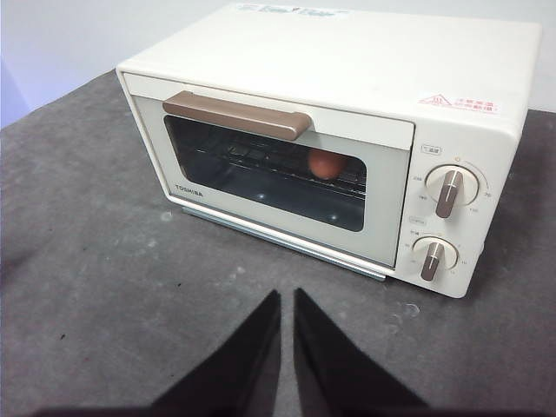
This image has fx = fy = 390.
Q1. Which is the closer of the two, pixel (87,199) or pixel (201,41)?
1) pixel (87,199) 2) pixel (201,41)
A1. 2

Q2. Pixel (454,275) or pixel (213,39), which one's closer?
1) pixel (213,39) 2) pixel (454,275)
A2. 2

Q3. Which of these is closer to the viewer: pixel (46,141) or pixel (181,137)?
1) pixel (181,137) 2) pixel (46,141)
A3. 1

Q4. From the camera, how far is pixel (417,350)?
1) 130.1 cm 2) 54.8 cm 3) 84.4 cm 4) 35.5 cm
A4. 4

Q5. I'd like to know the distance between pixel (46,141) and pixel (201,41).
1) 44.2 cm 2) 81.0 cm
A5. 1

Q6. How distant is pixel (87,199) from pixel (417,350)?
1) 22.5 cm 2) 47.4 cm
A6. 2

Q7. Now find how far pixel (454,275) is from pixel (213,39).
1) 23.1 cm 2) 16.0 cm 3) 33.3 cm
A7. 3

